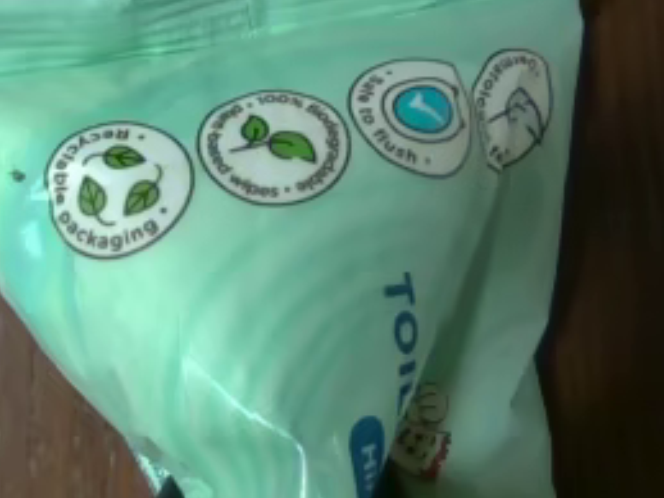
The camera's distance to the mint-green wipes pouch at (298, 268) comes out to 73 mm.
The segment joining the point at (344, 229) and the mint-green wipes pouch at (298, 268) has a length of 6 mm.
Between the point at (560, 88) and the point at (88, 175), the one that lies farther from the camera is the point at (560, 88).
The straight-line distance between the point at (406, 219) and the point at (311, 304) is 13 mm.
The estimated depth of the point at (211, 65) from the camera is 83 mm.
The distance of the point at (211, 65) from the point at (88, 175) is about 18 mm.
